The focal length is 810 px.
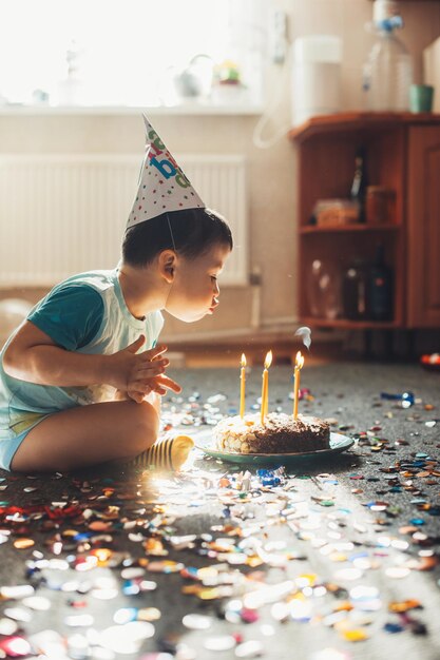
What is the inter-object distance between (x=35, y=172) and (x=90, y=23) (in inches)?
23.8

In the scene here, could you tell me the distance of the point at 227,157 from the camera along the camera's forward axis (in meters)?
2.97

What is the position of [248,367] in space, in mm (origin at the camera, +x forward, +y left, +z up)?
(2615, -92, -121)

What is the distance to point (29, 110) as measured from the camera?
2959mm

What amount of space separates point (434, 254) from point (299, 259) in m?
0.49

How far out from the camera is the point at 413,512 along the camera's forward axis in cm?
101

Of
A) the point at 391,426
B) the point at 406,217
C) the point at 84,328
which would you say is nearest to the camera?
the point at 84,328

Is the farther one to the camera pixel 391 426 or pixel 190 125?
pixel 190 125

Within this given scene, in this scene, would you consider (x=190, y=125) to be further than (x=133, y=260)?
Yes

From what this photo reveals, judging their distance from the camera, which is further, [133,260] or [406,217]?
[406,217]

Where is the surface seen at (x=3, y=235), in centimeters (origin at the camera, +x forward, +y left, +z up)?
(295, 79, 34)

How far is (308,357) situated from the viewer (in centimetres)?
296

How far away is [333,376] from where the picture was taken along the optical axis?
2393 millimetres

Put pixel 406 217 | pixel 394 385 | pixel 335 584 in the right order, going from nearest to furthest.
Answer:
pixel 335 584 < pixel 394 385 < pixel 406 217

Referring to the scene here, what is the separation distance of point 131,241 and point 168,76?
6.47 feet

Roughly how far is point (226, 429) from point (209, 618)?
0.56m

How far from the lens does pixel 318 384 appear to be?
2232 millimetres

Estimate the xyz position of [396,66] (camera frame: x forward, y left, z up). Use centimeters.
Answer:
(285, -62, 93)

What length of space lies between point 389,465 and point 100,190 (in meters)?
1.96

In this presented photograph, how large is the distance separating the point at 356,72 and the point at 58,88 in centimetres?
110

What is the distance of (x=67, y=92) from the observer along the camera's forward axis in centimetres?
298

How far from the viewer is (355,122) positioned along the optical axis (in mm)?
2684

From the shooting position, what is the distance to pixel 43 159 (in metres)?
2.93
